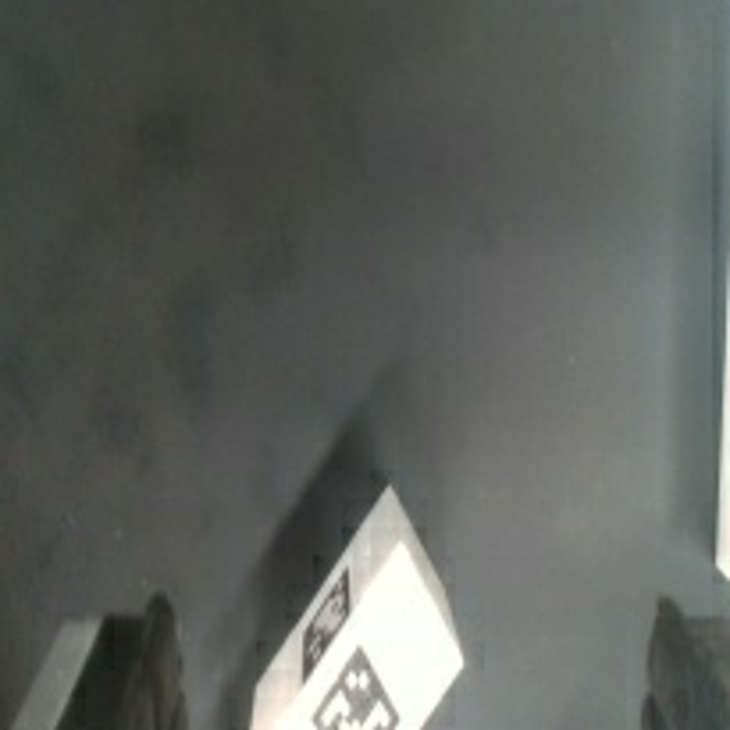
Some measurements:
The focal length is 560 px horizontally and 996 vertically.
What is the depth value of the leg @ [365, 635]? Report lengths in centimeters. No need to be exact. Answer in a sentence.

It's 17 cm away.

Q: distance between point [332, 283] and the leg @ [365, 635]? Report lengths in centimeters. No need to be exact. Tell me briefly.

Approximately 6 cm.

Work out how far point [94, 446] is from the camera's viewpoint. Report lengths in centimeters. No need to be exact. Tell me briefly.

Close to 18 cm.

